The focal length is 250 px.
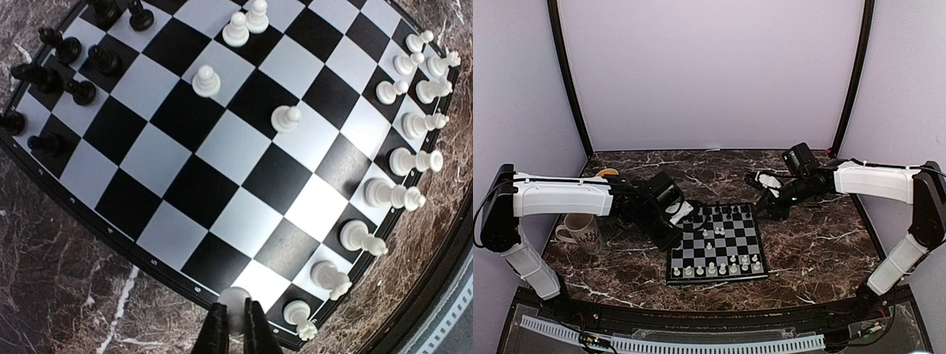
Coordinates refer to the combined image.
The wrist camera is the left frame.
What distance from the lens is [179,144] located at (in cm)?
14.1

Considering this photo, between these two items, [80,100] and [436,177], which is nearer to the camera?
[80,100]

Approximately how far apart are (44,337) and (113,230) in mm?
154

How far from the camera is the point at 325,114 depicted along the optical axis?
0.477ft

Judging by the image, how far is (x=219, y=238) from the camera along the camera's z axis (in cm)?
14.5

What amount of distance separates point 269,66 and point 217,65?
3.1cm

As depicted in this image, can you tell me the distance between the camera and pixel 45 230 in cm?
15.4

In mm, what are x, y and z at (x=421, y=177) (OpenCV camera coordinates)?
(160, 0, 171)

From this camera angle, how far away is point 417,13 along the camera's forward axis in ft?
0.54

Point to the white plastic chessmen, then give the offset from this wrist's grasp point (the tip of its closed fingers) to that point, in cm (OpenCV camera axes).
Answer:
[410,158], offset (11.4, -6.6, 4.2)

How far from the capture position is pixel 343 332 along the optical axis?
17.4 centimetres

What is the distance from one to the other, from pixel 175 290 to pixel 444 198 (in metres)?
0.24

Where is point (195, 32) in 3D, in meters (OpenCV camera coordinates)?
(-0.021, -0.090, 0.137)

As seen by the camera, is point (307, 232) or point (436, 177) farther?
point (436, 177)

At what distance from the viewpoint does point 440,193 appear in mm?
173

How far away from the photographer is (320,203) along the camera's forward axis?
0.15 metres

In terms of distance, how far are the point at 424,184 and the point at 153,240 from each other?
0.21 meters
